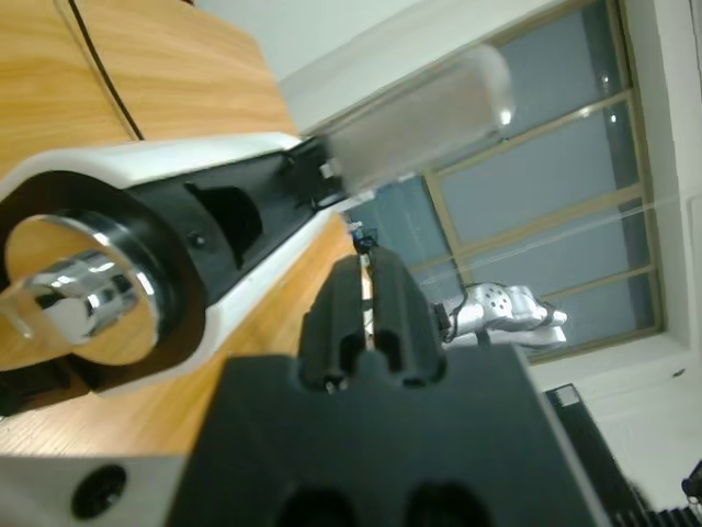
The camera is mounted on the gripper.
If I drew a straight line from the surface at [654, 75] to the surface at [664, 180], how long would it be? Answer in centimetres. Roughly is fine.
62 cm
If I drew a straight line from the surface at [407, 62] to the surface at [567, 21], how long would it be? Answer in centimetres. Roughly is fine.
96 cm
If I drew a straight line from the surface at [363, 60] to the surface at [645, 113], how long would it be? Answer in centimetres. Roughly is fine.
171 cm
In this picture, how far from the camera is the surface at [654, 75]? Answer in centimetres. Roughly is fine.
171 cm
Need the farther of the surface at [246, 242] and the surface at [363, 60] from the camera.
The surface at [363, 60]
